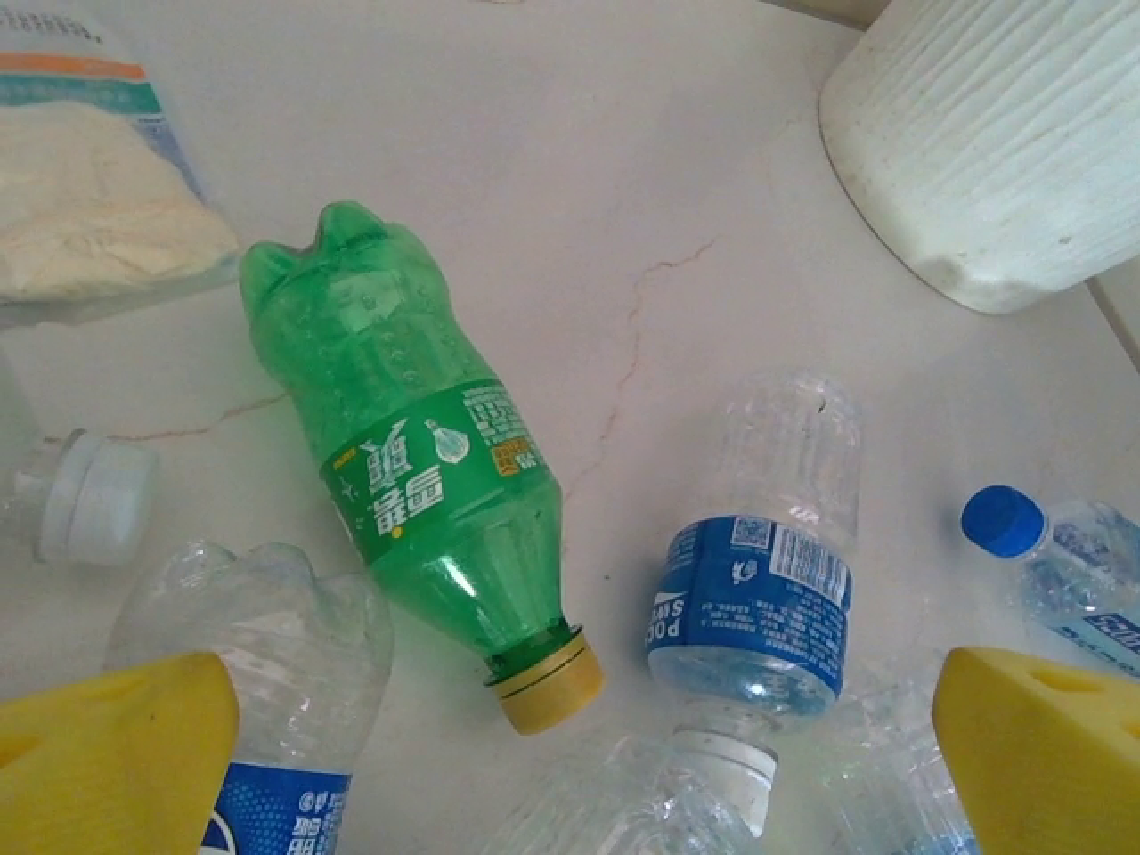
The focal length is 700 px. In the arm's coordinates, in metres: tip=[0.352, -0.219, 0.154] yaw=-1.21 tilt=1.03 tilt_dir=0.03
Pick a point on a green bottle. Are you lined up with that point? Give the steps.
Green bottle: at (446, 490)
Going straight down, the gripper lands at: (360, 751)
Error right in the picture ≈ 0.002 m
Error up in the picture ≈ 0.058 m
Picture right, in the arm's axes = (cos(yaw), sin(yaw)) = (cos(-1.21), sin(-1.21)) = (0.353, -0.936)
Picture up, in the arm's axes = (-sin(yaw), cos(yaw)) = (0.936, 0.353)
Move = error right × picture right + error up × picture up = 0.002 × (0.353, -0.936) + 0.058 × (0.936, 0.353) = (0.055, 0.019) m
Target = tip + move = (0.352, -0.219) + (0.055, 0.019) = (0.407, -0.200) m
Distance to move = √(0.055² + 0.019²) = 0.058 m
Lined up (within 0.02 m)? 0.058 ≥ 0.02, so no
